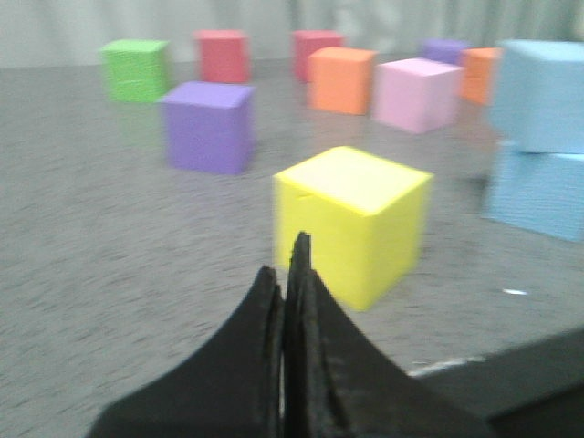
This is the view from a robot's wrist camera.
The range from the camera to the purple cube @ (207, 116) is 0.348 m.
The direct distance between the paler block @ (359, 203) and the purple cube @ (207, 116) works out to 0.178 m.
The paler block @ (359, 203) sits 0.216 m from the camera.
The purple cube @ (207, 116) measures 0.074 m across.
